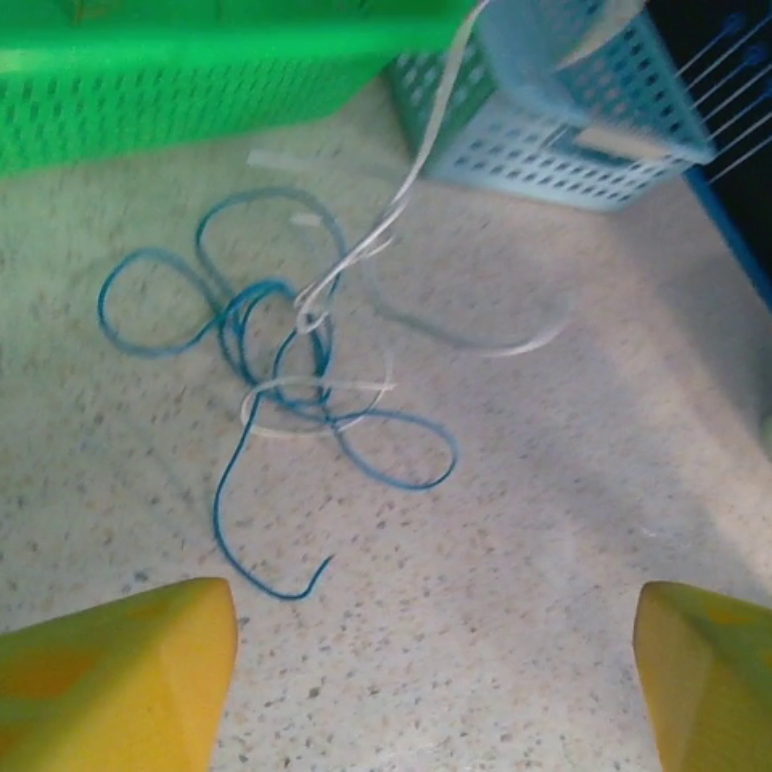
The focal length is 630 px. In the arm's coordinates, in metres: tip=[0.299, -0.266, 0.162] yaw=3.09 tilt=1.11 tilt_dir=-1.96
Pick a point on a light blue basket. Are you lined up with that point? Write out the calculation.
Light blue basket: pixel (518, 116)
Spot straight below the gripper: (177, 685)
Gap right in the picture ~ 0.103 m
Gap up in the picture ~ 0.279 m
Picture right, in the arm's axes = (cos(yaw), sin(yaw)) = (cos(3.09), sin(3.09)) = (-0.999, 0.052)
Picture up, in the arm's axes = (-sin(yaw), cos(yaw)) = (-0.052, -0.999)
Move = gap right * picture right + gap up * picture up = 0.103 * (-0.999, 0.052) + 0.279 * (-0.052, -0.999) = (-0.117, -0.273) m
Goal = tip + move = (0.299, -0.266) + (-0.117, -0.273) = (0.182, -0.539) m
Distance to move = sqrt((-0.117)**2 + (-0.273)**2) = 0.297 m
Lined up (within 0.02 m)? 0.297 >= 0.02, so no
